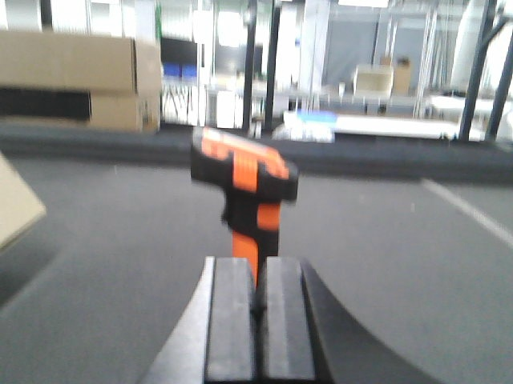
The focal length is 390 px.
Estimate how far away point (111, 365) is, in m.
0.336
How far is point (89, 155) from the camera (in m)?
0.981
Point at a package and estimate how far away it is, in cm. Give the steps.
Location: (43, 60)
Edges: (79, 91), (81, 35)
Size in the image = √((81 − 79)² + (91 − 35)²) = 56 px
Actual size ≈ 13.0 cm
Depth = focal length × actual size / size in the image = 390 × 13.0 / 56 = 90.5 cm
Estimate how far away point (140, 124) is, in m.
1.035
